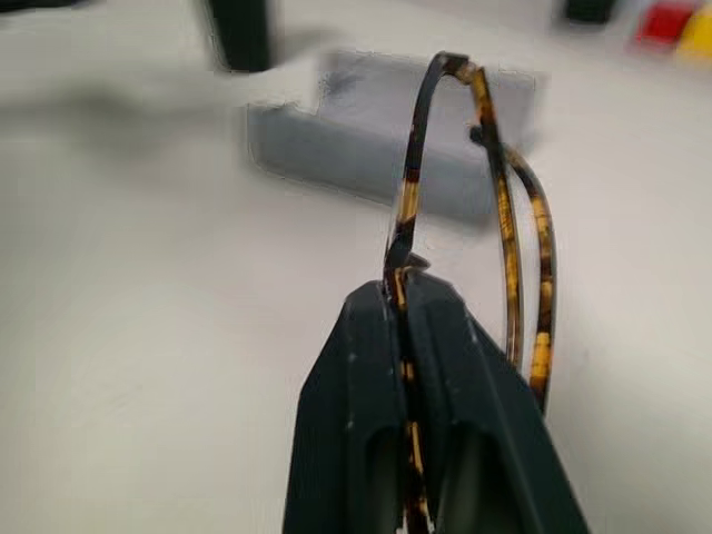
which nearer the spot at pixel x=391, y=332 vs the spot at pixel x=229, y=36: The spot at pixel x=391, y=332
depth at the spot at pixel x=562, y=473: 5.7 cm
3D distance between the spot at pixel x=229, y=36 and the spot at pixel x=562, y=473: 41.8 cm
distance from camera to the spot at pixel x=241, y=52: 38.9 cm
